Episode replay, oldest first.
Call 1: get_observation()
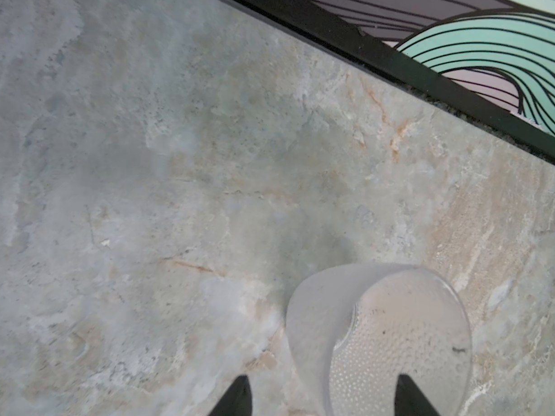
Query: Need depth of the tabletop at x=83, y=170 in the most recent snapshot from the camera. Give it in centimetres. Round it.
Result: ~16 cm
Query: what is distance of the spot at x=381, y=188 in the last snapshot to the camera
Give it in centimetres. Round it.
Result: ~21 cm
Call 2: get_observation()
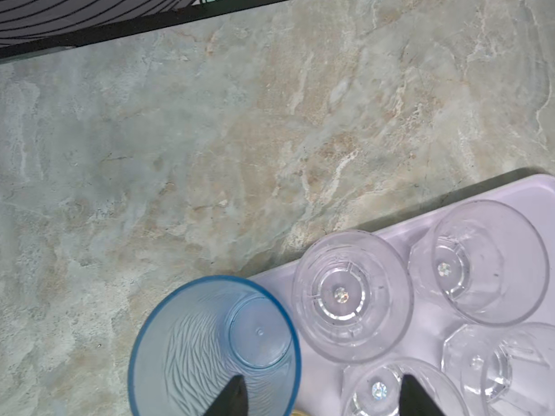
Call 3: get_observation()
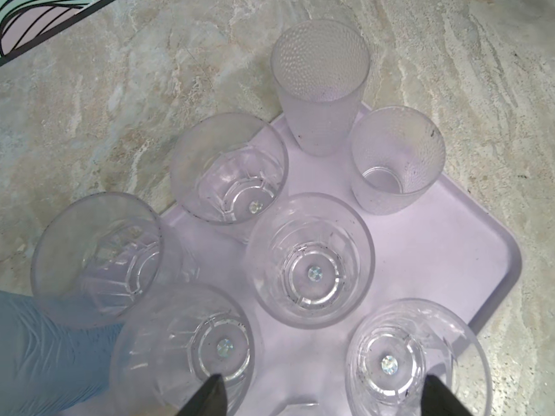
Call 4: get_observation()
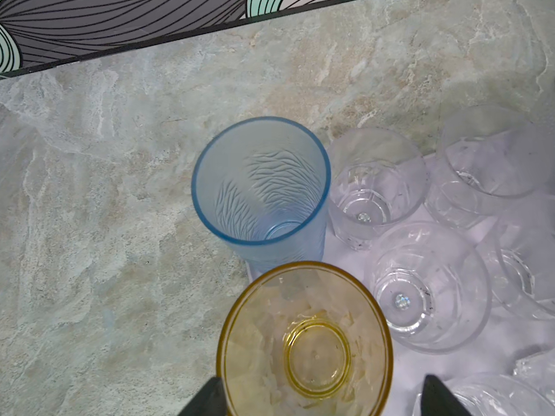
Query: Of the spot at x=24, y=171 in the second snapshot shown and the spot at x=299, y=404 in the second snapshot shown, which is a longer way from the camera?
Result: the spot at x=24, y=171 in the second snapshot shown
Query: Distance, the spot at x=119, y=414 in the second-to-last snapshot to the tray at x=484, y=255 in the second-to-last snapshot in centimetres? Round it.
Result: ~30 cm
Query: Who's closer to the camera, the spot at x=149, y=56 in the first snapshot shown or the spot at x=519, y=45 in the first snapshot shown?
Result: the spot at x=149, y=56 in the first snapshot shown
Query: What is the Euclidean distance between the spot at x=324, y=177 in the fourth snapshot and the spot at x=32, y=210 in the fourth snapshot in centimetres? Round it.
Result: ~37 cm
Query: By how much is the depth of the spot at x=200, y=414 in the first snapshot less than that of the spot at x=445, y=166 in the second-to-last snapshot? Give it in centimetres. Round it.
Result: 13 cm
